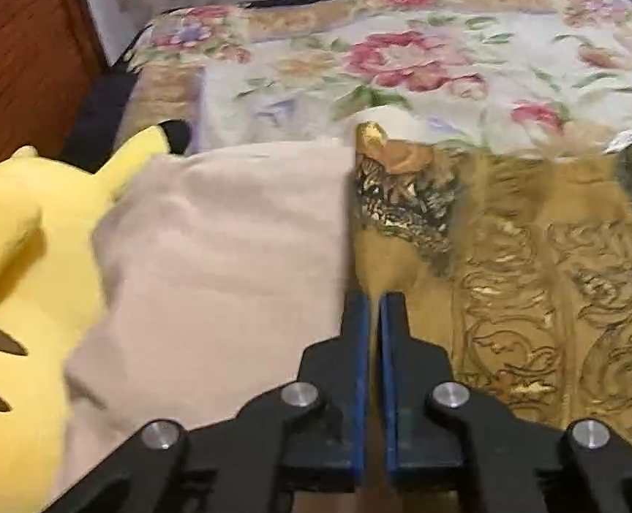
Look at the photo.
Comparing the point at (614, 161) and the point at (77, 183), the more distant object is the point at (77, 183).
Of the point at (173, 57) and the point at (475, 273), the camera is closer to the point at (475, 273).
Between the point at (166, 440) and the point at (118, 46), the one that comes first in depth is the point at (166, 440).
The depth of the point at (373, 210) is 16.2 centimetres.
